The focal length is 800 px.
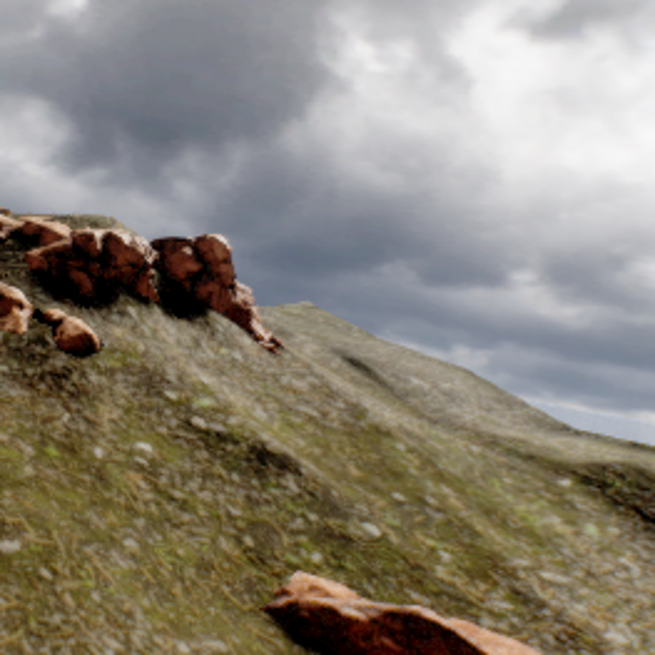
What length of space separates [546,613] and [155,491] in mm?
23052

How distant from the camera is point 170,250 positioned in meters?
74.1

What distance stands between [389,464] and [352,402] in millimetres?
9199

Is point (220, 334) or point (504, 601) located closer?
point (504, 601)

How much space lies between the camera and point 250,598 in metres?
41.2

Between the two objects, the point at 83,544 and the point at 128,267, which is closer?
the point at 83,544

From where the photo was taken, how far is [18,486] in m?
39.5

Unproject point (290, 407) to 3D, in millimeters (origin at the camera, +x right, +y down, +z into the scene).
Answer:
(-3509, 6116, 64328)

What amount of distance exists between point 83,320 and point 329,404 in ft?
71.2

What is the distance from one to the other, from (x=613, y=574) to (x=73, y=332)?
130 ft

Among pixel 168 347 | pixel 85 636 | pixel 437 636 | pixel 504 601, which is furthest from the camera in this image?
pixel 168 347

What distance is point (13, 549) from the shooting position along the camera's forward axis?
35.0 m

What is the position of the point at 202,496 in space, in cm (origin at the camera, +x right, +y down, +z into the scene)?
(-764, 981, 4727)

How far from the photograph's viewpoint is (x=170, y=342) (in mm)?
63851

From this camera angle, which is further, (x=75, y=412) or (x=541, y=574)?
(x=541, y=574)

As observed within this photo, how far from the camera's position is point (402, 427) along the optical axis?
2808 inches

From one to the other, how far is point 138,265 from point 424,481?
2781 cm

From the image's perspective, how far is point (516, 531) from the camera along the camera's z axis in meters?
59.7

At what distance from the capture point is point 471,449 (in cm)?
7303

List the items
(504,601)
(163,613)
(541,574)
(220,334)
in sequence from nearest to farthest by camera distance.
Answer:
(163,613) → (504,601) → (541,574) → (220,334)

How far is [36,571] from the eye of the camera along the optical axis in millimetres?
34318

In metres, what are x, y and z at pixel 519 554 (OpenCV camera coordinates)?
(11.31, 14.09, 56.15)

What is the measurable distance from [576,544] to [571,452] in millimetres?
22640
